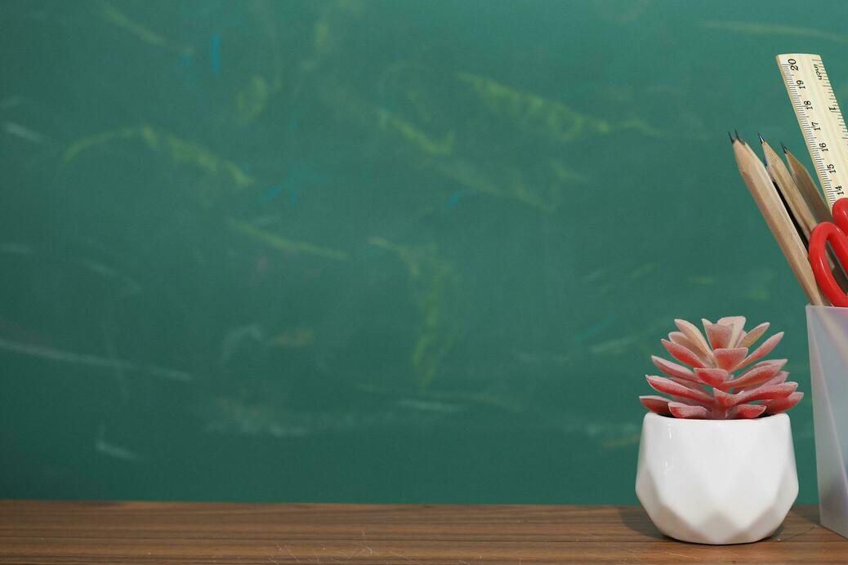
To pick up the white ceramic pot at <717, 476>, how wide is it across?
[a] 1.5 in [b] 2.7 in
b
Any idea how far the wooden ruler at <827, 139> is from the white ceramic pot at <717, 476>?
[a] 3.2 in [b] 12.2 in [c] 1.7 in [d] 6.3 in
d
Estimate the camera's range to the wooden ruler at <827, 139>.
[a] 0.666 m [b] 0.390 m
a
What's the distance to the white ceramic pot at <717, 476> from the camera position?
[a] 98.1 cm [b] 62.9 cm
b
